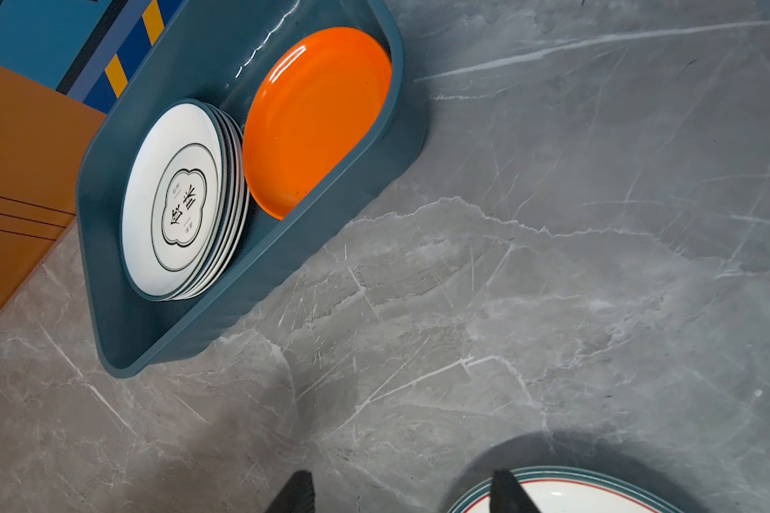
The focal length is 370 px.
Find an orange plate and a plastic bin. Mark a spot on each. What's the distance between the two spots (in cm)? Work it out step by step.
Orange plate: pixel (316, 106), depth ~ 30.7 cm
Plastic bin: pixel (251, 9), depth ~ 33.2 cm
Difference across the image ~ 11.4 cm
Depth difference = 33.2 - 30.7 = 2.5 cm
Straight-line distance = sqrt(difference across the image**2 + depth difference**2) = sqrt(11.4**2 + 2.5**2) = 11.7 cm
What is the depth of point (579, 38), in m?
0.229
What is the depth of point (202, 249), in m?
0.306
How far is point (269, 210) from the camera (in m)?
0.298
